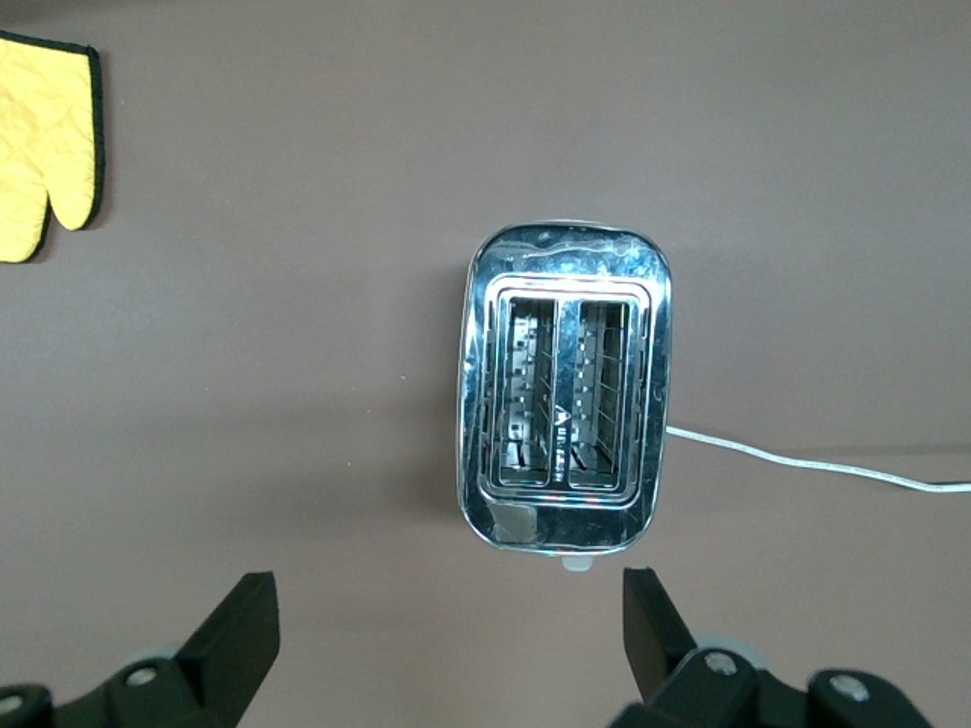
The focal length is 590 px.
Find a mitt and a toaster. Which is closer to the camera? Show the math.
Mitt: at (46, 144), depth ≈ 58.4 cm
Toaster: at (565, 408), depth ≈ 43.5 cm
Depths: 43.5 < 58.4
Closer: toaster
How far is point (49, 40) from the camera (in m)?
0.581
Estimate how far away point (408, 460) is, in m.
0.620
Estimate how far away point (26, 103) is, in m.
0.582
